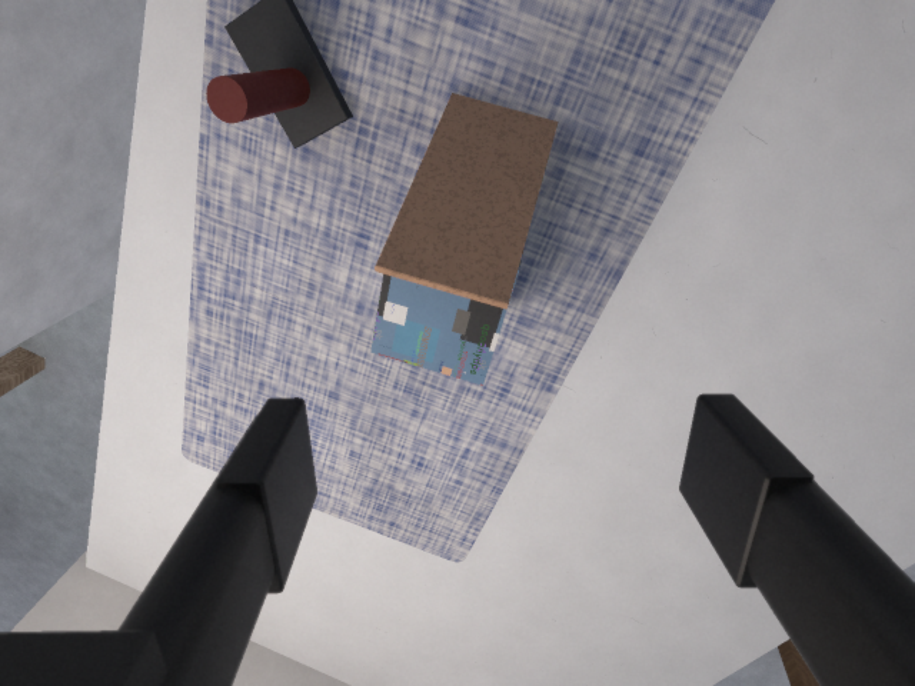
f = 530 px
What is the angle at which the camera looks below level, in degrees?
58°

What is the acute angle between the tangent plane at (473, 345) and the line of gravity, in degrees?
90°

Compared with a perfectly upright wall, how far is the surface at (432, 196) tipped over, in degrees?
29°

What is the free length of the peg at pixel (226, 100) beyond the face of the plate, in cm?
6 centimetres

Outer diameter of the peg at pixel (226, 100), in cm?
2 centimetres

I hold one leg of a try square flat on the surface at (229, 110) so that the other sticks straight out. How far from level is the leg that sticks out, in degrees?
90°

